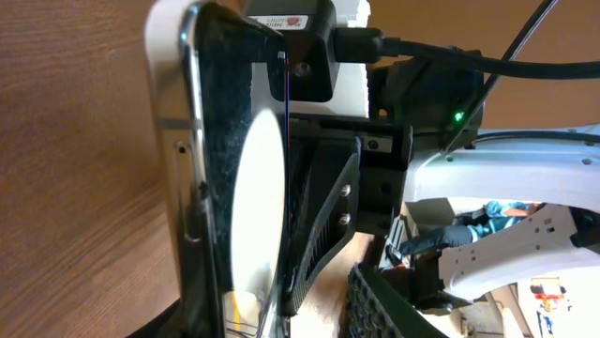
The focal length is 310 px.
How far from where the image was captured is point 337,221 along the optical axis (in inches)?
6.41

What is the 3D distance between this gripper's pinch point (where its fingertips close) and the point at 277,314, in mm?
23

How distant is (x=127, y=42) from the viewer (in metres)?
0.334

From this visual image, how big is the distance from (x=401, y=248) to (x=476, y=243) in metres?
0.279

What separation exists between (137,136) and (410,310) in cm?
32.3

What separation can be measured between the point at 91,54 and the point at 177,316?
1.108ft

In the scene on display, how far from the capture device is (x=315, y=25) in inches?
4.58

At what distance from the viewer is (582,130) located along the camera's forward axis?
0.247 metres

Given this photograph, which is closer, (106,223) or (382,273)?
(106,223)

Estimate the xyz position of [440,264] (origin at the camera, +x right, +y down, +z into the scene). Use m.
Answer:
(0.214, 0.145, 0.466)

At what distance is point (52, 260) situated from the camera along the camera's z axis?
238mm

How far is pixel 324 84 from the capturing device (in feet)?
0.447

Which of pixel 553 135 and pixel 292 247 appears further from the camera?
pixel 553 135

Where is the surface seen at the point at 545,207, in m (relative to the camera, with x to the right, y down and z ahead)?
(0.278, 0.044, 0.343)

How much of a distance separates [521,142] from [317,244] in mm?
211

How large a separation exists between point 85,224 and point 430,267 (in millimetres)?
462

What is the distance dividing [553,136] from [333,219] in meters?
0.214

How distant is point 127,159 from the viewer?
302 mm

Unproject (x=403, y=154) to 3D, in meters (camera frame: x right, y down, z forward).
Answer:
(0.056, -0.008, 0.165)

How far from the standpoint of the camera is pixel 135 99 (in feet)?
1.064

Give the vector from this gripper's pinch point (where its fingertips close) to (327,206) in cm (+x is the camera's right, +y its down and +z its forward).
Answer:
(1.3, -1.8, 4.0)

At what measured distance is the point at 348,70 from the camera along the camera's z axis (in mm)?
148

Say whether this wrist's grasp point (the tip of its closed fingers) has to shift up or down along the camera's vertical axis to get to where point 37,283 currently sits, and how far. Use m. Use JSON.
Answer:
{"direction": "down", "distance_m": 0.052}

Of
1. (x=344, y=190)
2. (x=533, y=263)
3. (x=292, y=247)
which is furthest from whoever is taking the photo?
(x=533, y=263)

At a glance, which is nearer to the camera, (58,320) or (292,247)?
(292,247)

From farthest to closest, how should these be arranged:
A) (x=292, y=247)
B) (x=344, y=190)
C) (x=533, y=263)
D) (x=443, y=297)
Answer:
(x=443, y=297)
(x=533, y=263)
(x=344, y=190)
(x=292, y=247)

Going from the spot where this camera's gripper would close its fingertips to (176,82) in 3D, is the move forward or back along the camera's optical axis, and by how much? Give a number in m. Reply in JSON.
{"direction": "back", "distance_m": 0.050}
